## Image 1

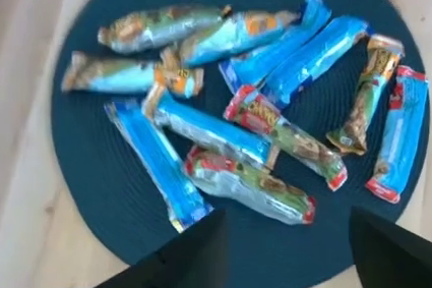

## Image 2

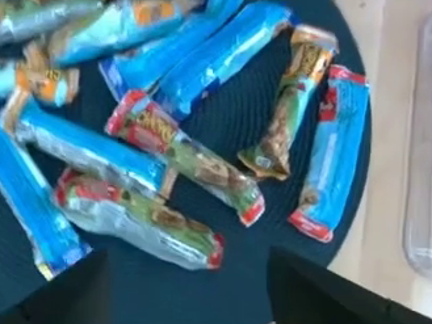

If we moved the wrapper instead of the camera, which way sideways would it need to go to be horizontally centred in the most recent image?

left

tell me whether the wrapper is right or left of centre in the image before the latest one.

right

